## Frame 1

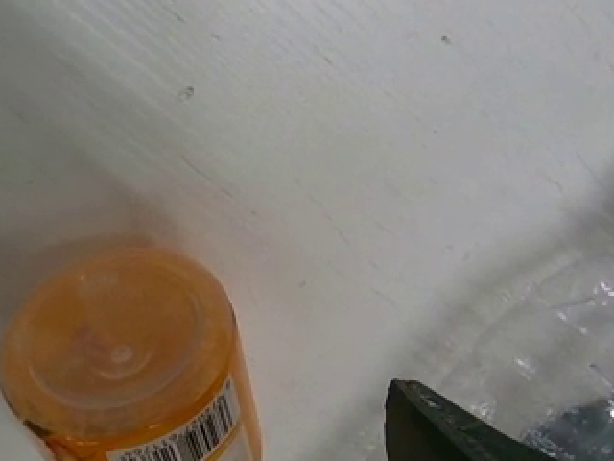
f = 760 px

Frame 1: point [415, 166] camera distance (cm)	24.4
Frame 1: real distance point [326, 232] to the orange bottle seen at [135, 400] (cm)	9.5
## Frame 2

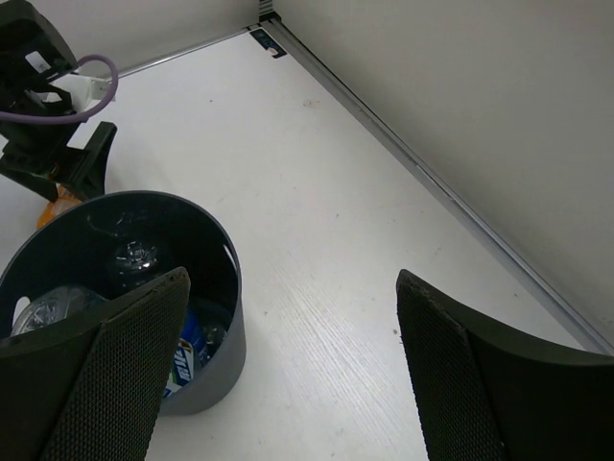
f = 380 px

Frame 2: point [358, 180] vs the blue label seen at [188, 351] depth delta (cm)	29.3
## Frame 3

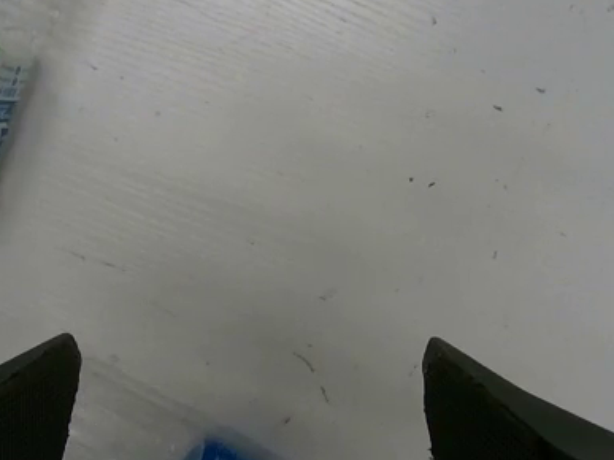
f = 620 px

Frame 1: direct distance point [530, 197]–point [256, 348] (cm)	10.4
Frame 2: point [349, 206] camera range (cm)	64.0
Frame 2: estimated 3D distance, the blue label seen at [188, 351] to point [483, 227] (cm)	51.0
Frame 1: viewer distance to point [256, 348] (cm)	26.1
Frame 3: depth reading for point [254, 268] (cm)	32.3
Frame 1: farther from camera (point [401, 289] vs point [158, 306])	point [401, 289]
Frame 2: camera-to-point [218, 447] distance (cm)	46.0
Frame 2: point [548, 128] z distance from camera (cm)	48.6
